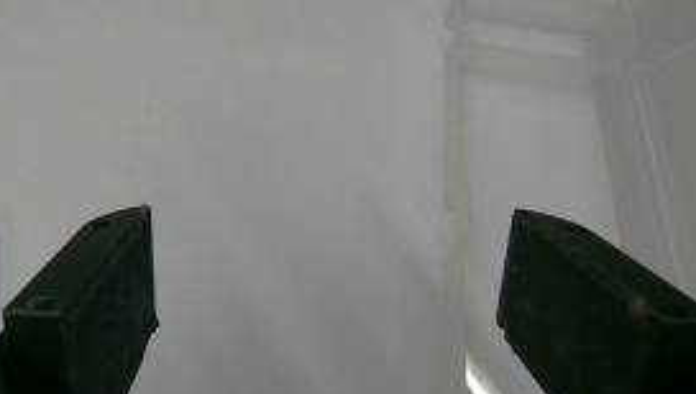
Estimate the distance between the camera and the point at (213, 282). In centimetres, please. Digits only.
18.9
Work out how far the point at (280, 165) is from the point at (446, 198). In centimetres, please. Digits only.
6.6
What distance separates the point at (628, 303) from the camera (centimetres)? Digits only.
7.4
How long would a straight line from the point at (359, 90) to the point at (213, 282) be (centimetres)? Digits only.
10.9
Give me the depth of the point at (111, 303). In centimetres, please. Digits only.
7.4
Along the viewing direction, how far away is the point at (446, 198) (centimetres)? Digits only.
22.4
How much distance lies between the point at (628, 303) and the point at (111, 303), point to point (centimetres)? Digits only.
6.7
